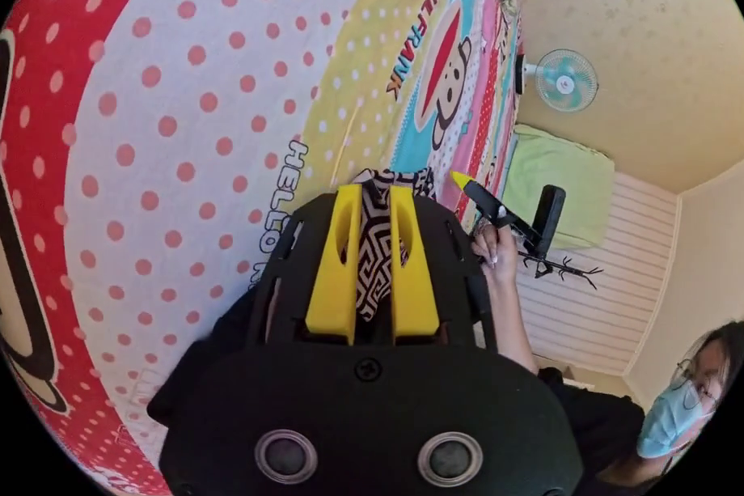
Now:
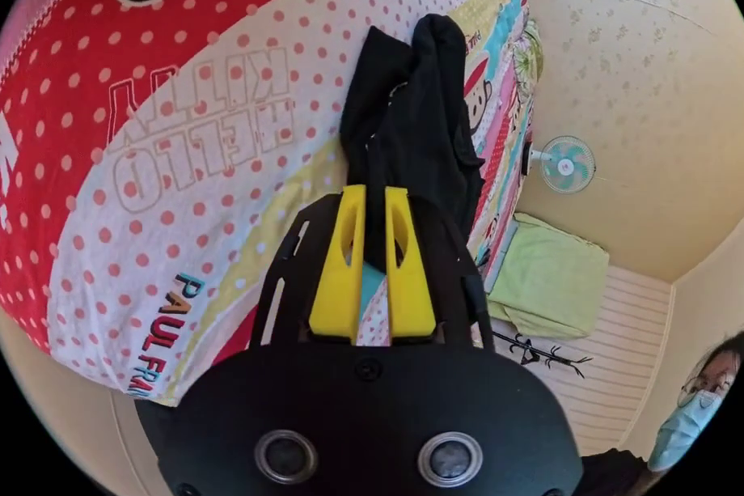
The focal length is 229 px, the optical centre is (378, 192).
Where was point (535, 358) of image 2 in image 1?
[549, 270]
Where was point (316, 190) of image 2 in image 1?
hidden
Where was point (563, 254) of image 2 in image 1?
[567, 164]
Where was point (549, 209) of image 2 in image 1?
[549, 118]
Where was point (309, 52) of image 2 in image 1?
[160, 346]
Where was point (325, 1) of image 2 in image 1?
[104, 289]
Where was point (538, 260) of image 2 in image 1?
[543, 173]
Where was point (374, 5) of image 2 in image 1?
[157, 186]
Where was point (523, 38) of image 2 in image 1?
out of view
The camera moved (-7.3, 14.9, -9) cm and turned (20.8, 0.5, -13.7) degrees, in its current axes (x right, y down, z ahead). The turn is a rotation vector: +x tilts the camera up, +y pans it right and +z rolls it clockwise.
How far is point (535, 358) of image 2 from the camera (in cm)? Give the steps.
Same point in image 1: (549, 270)
Lens distortion: too large to triangulate
Depth by eye ≈ 126.0 cm
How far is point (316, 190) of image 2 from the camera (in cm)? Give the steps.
Same point in image 1: hidden, so can't triangulate
Depth by eye ≈ 16.1 cm
